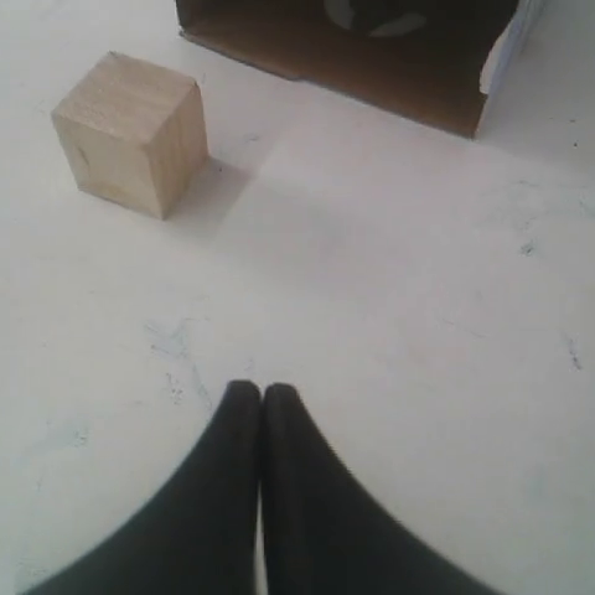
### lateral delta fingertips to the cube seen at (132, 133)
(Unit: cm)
left: 7.3

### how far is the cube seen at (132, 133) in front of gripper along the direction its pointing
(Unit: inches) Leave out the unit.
10.0

